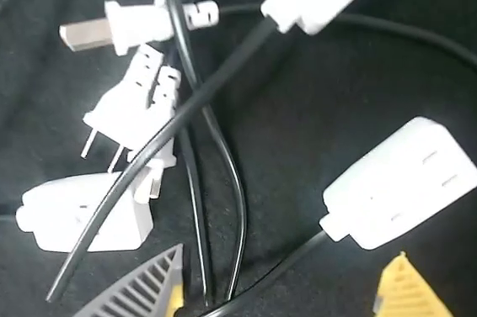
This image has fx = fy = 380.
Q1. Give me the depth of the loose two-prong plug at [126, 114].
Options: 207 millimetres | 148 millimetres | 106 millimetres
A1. 148 millimetres

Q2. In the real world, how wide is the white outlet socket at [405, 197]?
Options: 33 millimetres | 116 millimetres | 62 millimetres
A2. 33 millimetres

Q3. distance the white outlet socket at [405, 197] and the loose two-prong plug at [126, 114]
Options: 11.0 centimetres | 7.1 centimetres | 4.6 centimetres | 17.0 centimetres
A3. 11.0 centimetres

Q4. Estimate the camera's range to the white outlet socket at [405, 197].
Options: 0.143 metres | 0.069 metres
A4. 0.143 metres

